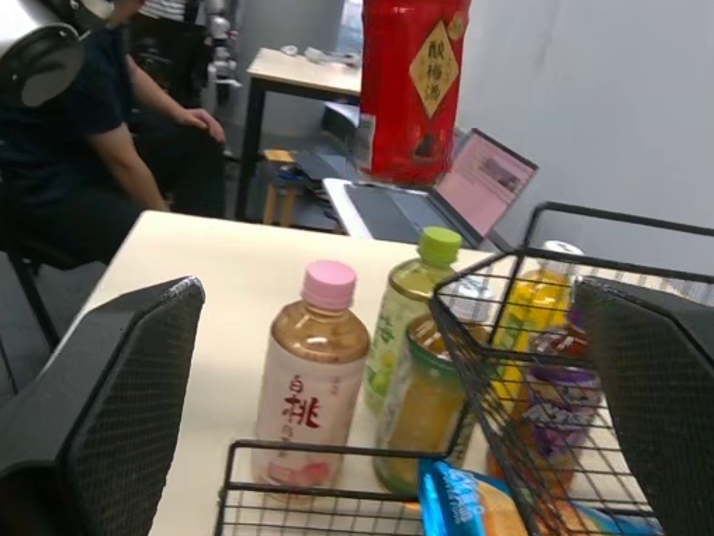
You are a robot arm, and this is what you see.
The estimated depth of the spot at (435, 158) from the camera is 312 mm.
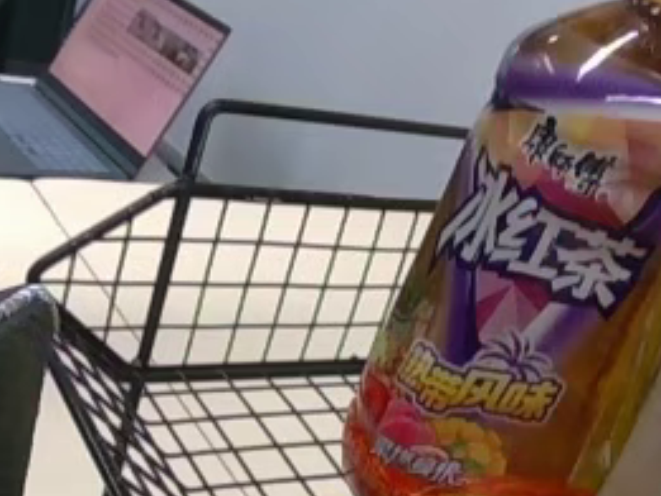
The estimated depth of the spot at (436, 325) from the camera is 208 mm.
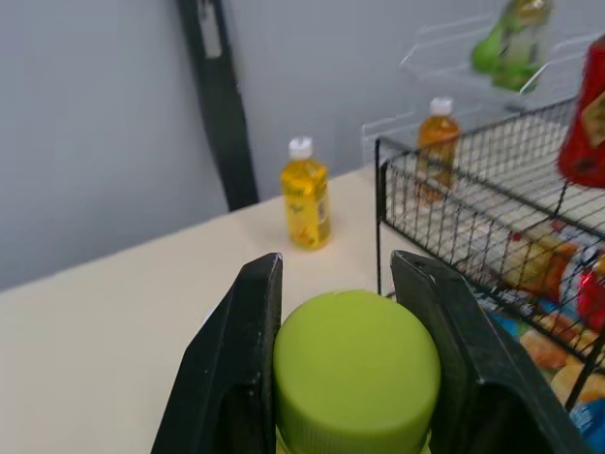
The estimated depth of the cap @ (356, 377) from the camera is 65 mm.
